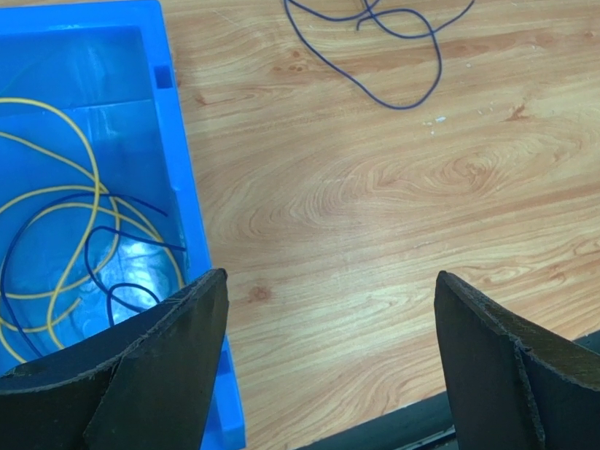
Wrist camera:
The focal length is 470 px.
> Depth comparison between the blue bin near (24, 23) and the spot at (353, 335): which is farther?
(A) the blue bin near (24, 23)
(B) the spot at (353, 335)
B
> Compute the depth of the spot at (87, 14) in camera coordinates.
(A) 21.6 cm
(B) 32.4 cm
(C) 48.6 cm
A
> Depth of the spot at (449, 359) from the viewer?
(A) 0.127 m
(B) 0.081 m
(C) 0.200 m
A
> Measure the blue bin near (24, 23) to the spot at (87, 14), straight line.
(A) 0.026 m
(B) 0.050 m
A
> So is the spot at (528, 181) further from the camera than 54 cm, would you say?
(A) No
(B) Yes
A
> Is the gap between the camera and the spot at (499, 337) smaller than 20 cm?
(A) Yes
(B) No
A
